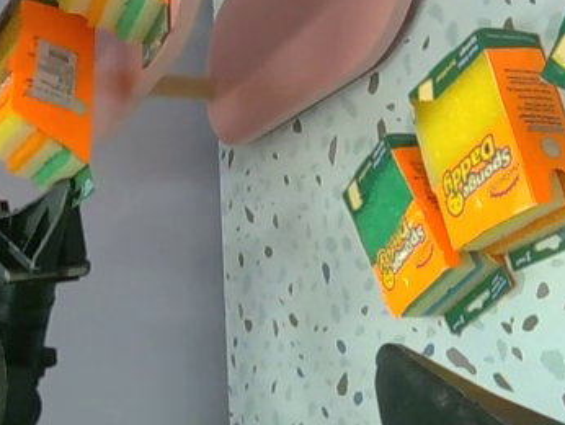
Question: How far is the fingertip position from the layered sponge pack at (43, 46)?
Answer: 391 mm

